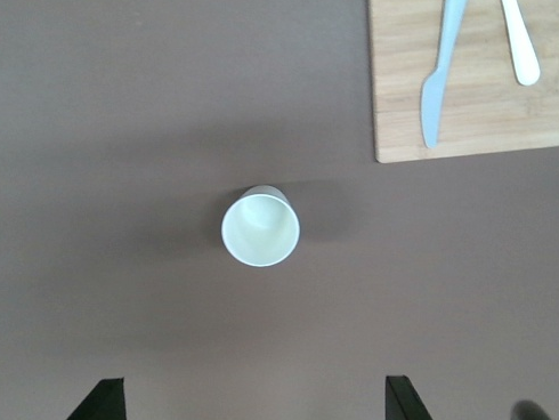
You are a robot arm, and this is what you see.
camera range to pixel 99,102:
49 cm
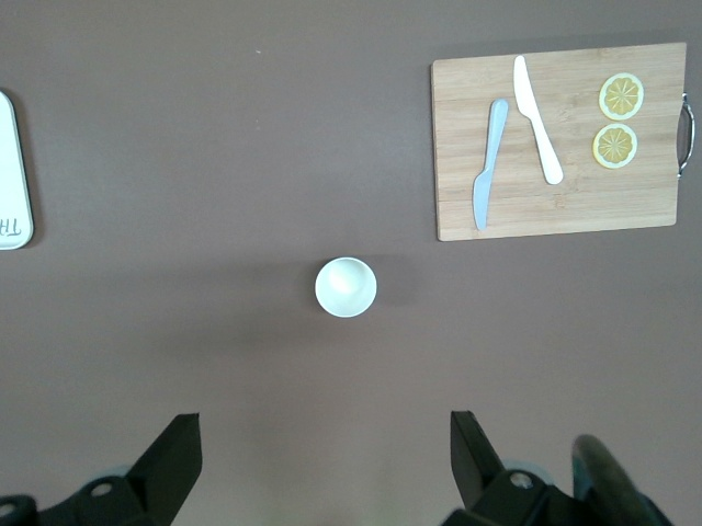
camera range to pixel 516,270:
61 cm
